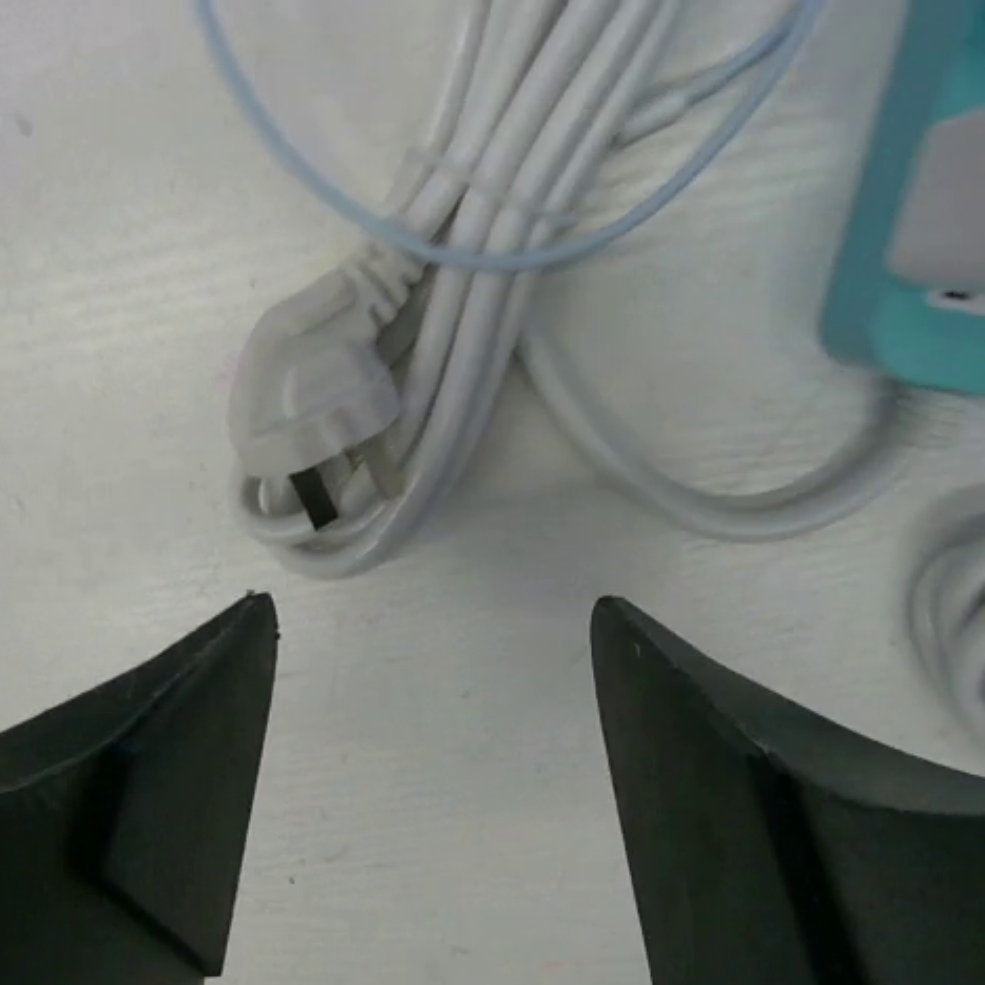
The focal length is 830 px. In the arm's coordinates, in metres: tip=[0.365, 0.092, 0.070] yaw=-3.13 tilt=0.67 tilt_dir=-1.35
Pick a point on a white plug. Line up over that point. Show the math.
White plug: pixel (302, 405)
Where the gripper would land: (473, 539)
Offset right in the picture ≈ -0.028 m
Offset up in the picture ≈ 0.036 m
Picture right, in the arm's axes = (cos(yaw), sin(yaw)) = (cos(-3.13), sin(-3.13)) = (-1.000, -0.012)
Picture up, in the arm's axes = (-sin(yaw), cos(yaw)) = (0.012, -1.000)
Move = offset right × picture right + offset up × picture up = -0.028 × (-1.000, -0.012) + 0.036 × (0.012, -1.000) = (0.028, -0.036) m
New position = tip + move = (0.365, 0.092) + (0.028, -0.036) = (0.393, 0.056) m
Length of the move = √(0.028² + (-0.036)²) = 0.046 m
Lined up to begin with (within 0.02 m)? 0.046 ≥ 0.02, so no
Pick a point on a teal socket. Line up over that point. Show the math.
Teal socket: pixel (971, 369)
Where the gripper would land: (473, 539)
Offset right in the picture ≈ 0.096 m
Offset up in the picture ≈ 0.045 m
Picture right, in the arm's axes = (cos(yaw), sin(yaw)) = (cos(-3.13), sin(-3.13)) = (-1.000, -0.012)
Picture up, in the arm's axes = (-sin(yaw), cos(yaw)) = (0.012, -1.000)
Move = offset right × picture right + offset up × picture up = 0.096 × (-1.000, -0.012) + 0.045 × (0.012, -1.000) = (-0.095, -0.046) m
New position = tip + move = (0.365, 0.092) + (-0.095, -0.046) = (0.270, 0.046) m
Length of the move = √((-0.095)² + (-0.046)²) = 0.106 m
Lined up to begin with (within 0.02 m)? 0.106 ≥ 0.02, so no
